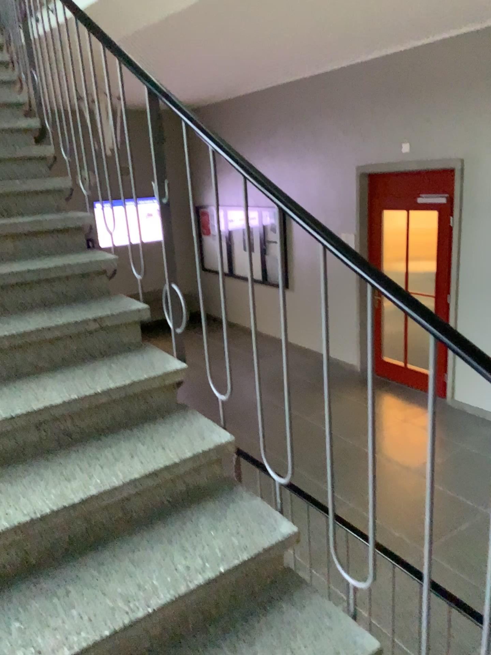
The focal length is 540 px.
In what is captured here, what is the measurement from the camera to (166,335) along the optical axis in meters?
2.14

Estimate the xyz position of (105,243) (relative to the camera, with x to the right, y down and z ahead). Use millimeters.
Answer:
(-536, -296, 2084)

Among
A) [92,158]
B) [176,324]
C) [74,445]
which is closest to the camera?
[74,445]

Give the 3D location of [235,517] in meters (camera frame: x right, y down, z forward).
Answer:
(-0.03, 0.57, 1.56)

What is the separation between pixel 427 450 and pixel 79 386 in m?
1.12

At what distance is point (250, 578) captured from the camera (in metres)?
1.46

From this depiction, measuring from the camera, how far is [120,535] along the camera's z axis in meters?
1.52

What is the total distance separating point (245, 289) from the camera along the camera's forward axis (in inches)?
59.9

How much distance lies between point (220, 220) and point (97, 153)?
3.45ft

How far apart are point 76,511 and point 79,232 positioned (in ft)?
4.53

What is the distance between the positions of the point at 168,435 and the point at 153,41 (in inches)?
134

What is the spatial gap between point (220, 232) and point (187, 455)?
2.17 ft

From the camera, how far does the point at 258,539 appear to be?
148cm

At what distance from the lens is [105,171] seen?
230cm

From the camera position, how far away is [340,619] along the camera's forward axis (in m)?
1.40

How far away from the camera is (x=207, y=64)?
4.79 metres

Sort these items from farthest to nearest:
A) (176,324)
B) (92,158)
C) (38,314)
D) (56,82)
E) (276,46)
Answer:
(276,46) → (56,82) → (92,158) → (38,314) → (176,324)

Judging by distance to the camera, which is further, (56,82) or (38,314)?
(56,82)

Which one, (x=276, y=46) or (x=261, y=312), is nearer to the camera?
(x=261, y=312)

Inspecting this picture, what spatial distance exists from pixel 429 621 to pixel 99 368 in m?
2.19

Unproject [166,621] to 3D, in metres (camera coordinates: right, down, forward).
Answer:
(-0.19, 0.72, 1.30)

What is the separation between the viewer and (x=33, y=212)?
100 inches
